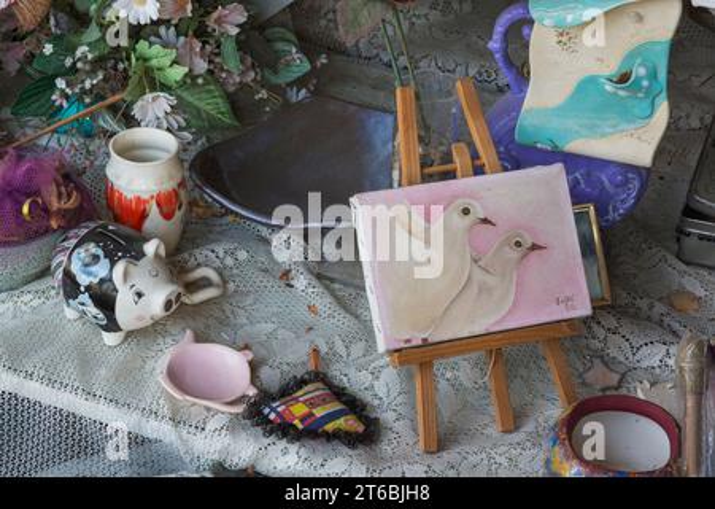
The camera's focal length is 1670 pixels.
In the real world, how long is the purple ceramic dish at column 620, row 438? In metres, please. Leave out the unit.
0.09
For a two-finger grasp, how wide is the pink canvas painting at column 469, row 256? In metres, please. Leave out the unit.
0.16
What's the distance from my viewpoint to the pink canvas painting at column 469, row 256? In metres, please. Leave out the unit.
1.25
